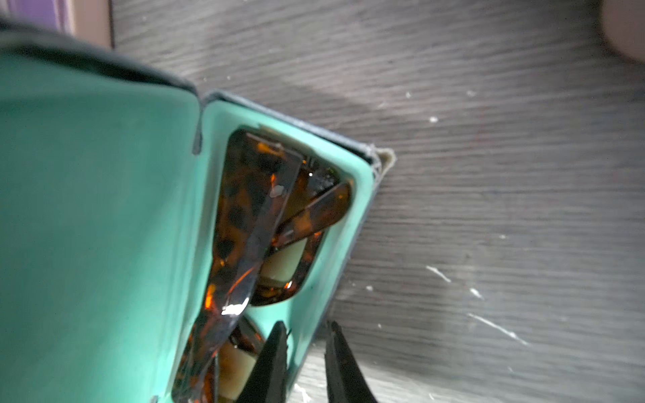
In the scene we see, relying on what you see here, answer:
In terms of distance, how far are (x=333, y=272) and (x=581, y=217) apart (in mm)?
76

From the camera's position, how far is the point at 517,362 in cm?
7.9

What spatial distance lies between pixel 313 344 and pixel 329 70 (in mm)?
105

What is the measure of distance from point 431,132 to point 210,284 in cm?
8.9

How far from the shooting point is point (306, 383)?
10.8 cm

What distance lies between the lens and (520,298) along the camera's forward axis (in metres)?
0.07

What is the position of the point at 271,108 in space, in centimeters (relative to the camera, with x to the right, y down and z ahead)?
(-1.6, -3.2, 8.4)

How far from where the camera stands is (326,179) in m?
0.08

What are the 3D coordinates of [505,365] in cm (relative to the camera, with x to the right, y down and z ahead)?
(6.8, 5.4, 8.0)

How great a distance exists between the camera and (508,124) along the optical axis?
66 mm

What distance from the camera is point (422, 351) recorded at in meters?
0.09

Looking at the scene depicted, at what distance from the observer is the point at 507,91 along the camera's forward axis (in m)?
0.06

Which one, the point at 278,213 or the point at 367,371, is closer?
the point at 278,213

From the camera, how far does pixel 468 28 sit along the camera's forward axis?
64mm

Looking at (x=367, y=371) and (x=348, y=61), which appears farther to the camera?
(x=367, y=371)

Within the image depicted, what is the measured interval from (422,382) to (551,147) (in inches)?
3.55

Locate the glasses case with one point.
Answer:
(104, 209)
